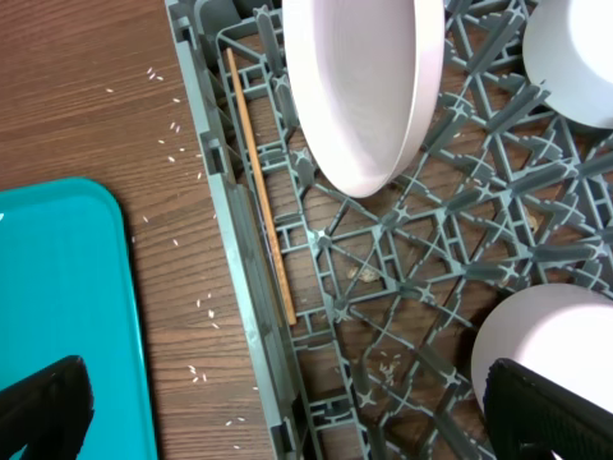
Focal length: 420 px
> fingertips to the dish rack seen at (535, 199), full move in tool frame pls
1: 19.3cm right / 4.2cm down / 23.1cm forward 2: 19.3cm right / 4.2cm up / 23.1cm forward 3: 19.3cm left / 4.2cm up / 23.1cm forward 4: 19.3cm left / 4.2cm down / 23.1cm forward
1: 19.3cm right / 4.2cm down / 23.1cm forward
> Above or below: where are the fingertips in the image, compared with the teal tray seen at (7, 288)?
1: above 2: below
2: below
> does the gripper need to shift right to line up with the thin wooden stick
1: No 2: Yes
1: No
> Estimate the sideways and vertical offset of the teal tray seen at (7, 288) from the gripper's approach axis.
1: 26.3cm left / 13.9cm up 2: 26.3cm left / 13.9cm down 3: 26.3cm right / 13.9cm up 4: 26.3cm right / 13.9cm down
2: 26.3cm left / 13.9cm down
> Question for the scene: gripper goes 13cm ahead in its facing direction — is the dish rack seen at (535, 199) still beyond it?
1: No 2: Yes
2: Yes
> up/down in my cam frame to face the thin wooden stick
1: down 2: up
2: up
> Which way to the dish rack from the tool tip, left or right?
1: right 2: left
1: right
